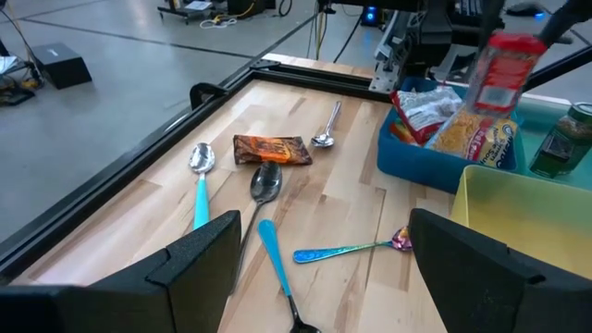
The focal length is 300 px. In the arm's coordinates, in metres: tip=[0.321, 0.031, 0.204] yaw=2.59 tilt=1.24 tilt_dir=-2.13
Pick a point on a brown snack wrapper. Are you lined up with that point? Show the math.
Brown snack wrapper: pixel (284, 151)
Going straight down, the gripper lands: below the image
Gap right in the image ≈ -0.031 m
Gap up in the image ≈ 0.329 m
Image right, in the arm's axes = (cos(yaw), sin(yaw)) = (cos(2.59), sin(2.59)) = (-0.852, 0.524)
Image up, in the arm's axes = (-sin(yaw), cos(yaw)) = (-0.524, -0.852)
Move = gap right × image right + gap up × image up = -0.031 × (-0.852, 0.524) + 0.329 × (-0.524, -0.852) = (-0.146, -0.297) m
Goal = tip + move = (0.321, 0.031) + (-0.146, -0.297) = (0.175, -0.266) m
Length of the move = √((-0.146)² + (-0.297)²) = 0.331 m
Lined up (within 0.02 m)? 0.331 ≥ 0.02, so no
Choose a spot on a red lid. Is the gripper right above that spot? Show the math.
Red lid: pixel (524, 43)
Going straight down, the gripper lands: below the image
Gap right in the image ≈ 0.208 m
Gap up in the image ≈ 0.228 m
Image right, in the arm's axes = (cos(yaw), sin(yaw)) = (cos(2.59), sin(2.59)) = (-0.852, 0.524)
Image up, in the arm's axes = (-sin(yaw), cos(yaw)) = (-0.524, -0.852)
Move = gap right × image right + gap up × image up = 0.208 × (-0.852, 0.524) + 0.228 × (-0.524, -0.852) = (-0.297, -0.085) m
Goal = tip + move = (0.321, 0.031) + (-0.297, -0.085) = (0.024, -0.054) m
Length of the move = √((-0.297)² + (-0.085)²) = 0.309 m
Lined up (within 0.02 m)? 0.309 ≥ 0.02, so no
